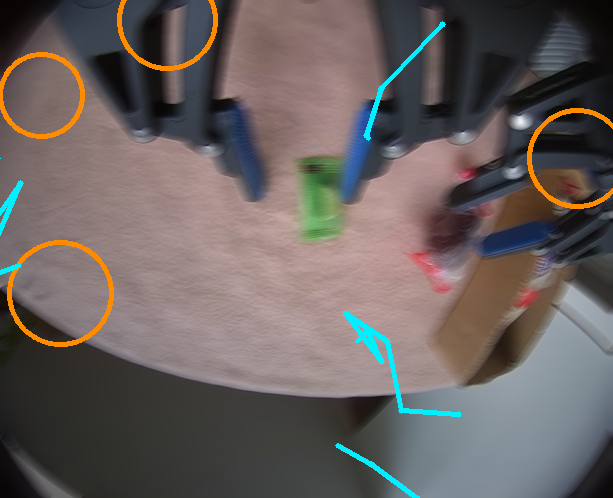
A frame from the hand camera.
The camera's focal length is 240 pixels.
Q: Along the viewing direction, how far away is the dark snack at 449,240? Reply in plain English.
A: 13.0 centimetres from the camera.
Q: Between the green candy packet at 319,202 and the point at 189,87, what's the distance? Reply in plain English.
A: Looks like 9.3 centimetres.
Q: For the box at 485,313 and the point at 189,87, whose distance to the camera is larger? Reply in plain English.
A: The box at 485,313 is further away.
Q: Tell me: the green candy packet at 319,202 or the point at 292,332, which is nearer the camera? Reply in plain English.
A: That's the green candy packet at 319,202.
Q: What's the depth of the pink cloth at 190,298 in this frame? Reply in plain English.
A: Around 14.0 centimetres.
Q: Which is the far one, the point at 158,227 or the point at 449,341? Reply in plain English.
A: The point at 449,341 is more distant.
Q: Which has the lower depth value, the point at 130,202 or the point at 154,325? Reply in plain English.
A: It's the point at 130,202.
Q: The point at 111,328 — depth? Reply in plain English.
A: I'd say 13.8 centimetres.
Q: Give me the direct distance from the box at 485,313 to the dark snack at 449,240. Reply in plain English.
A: Roughly 8.2 centimetres.
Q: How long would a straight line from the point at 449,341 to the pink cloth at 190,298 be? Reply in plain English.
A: Around 21.8 centimetres, point to point.
